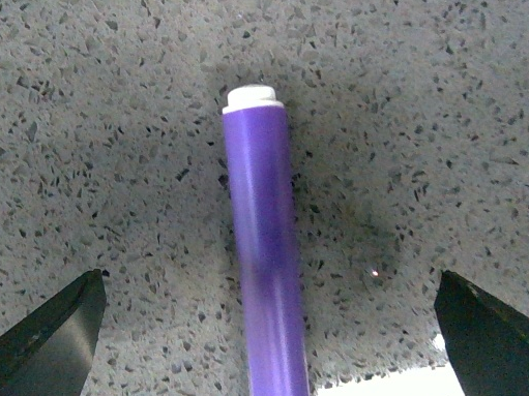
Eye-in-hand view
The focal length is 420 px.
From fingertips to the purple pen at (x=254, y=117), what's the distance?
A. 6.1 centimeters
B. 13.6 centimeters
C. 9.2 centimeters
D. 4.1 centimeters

D

